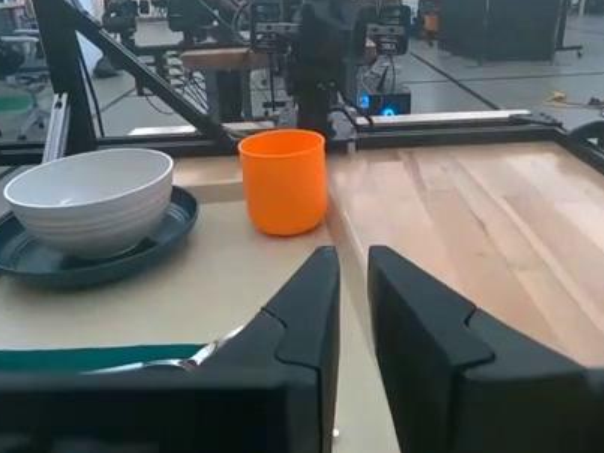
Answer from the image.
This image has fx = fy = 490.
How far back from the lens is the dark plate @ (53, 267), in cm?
44.8 cm
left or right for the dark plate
left
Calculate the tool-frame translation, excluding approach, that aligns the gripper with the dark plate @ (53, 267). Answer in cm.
left: 25.2 cm / down: 17.0 cm
